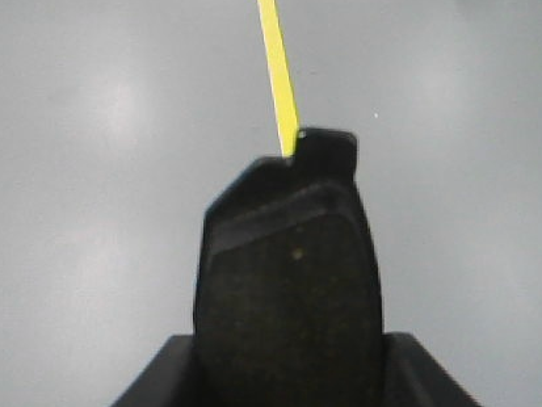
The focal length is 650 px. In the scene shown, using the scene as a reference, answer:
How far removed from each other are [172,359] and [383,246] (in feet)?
4.270

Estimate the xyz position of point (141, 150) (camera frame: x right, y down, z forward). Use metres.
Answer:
(-0.315, -0.128, 1.587)

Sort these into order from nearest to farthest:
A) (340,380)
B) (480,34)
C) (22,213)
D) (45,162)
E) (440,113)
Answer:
1. (340,380)
2. (22,213)
3. (45,162)
4. (440,113)
5. (480,34)

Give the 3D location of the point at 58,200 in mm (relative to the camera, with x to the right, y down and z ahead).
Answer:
(-480, -7, 1489)

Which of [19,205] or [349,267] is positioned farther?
[19,205]

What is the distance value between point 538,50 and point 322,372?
195.4cm

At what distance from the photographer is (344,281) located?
11.7 cm

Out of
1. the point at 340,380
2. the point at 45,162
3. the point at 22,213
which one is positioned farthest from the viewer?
the point at 45,162

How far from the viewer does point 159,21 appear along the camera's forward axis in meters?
1.910

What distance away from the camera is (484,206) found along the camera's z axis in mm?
1481

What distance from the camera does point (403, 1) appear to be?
1.992m

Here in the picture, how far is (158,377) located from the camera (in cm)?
10.7

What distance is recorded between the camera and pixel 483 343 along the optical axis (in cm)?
126.0

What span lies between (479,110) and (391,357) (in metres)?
1.675

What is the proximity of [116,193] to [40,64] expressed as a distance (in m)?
0.525

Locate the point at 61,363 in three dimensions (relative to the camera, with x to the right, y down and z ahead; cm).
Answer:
(-39.8, 30.3, 124.6)

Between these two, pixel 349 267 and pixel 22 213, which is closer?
pixel 349 267

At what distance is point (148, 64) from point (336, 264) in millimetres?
1745

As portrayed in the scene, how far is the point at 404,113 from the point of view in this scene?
1.669 m

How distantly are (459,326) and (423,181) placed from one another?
383 mm

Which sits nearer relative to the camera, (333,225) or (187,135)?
(333,225)

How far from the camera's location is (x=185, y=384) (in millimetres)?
109

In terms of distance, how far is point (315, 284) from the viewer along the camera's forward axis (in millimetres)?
118
